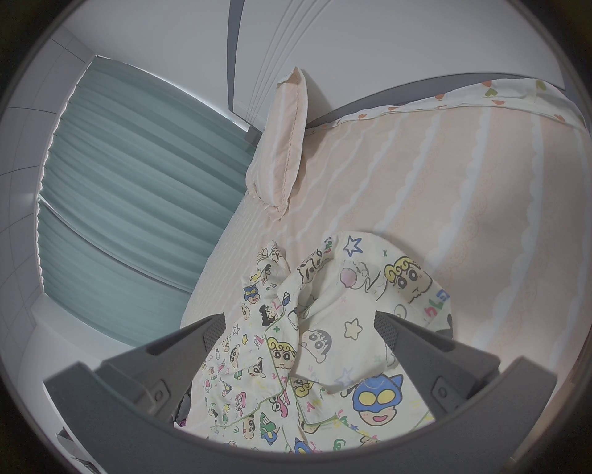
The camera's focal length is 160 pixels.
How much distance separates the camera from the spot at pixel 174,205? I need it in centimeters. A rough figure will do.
126 centimeters.
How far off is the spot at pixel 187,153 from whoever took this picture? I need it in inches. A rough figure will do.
46 inches.
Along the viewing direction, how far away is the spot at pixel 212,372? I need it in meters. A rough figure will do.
0.34 meters.
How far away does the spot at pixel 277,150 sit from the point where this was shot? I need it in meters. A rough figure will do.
0.42 meters.
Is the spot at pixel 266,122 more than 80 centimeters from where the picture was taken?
No.
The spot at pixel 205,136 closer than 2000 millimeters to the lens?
Yes.
